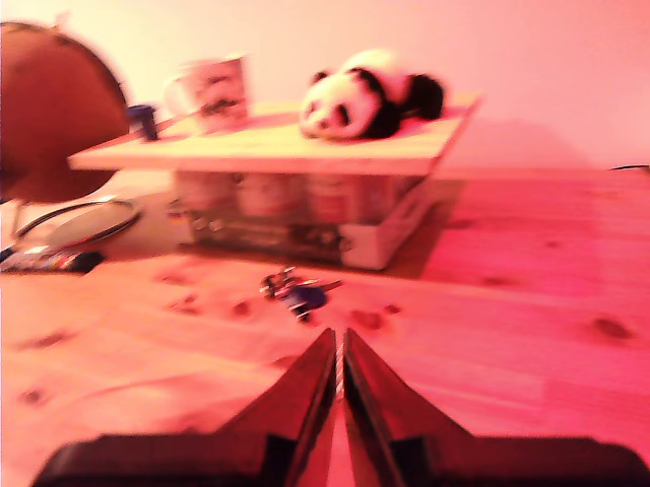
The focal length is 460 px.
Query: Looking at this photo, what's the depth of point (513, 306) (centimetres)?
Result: Roughly 43.6 cm.
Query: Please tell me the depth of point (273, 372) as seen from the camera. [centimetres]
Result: It's roughly 39.3 cm from the lens.
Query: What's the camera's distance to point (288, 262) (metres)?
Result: 0.561 m.
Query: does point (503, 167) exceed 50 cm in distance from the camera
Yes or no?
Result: Yes
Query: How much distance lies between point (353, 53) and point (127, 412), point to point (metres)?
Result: Around 0.641 m, point to point.
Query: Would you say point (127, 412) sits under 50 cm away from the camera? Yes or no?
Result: Yes
